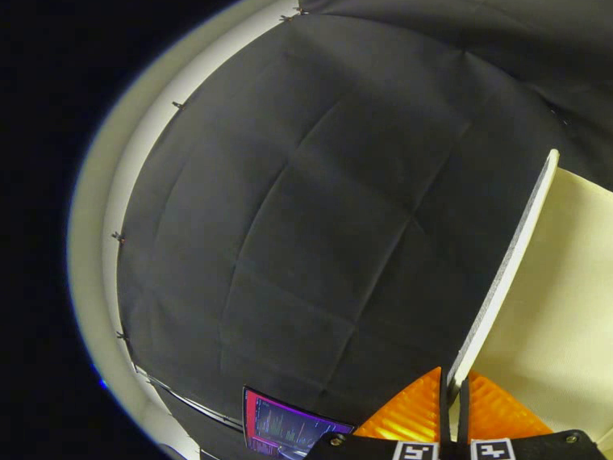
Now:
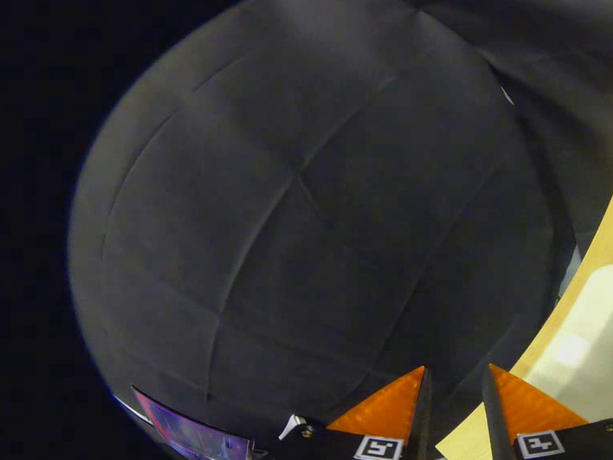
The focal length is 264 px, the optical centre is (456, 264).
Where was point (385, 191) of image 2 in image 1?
[481, 223]
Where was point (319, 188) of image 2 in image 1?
[429, 225]
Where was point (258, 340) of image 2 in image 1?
[382, 341]
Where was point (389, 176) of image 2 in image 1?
[483, 211]
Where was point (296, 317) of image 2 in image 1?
[416, 323]
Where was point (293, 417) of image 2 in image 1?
hidden
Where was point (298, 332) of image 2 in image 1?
[416, 335]
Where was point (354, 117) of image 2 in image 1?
[446, 166]
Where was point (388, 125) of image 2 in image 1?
[474, 169]
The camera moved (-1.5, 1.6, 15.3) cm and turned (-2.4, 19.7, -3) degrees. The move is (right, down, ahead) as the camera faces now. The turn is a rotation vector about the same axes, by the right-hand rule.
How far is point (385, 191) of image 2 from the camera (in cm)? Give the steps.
Same point in image 1: (481, 223)
Lens distortion: too large to triangulate
Depth by eye ≈ 51.5 cm
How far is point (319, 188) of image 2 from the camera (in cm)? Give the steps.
Same point in image 1: (429, 225)
Lens distortion: too large to triangulate
Depth by eye ≈ 43.0 cm
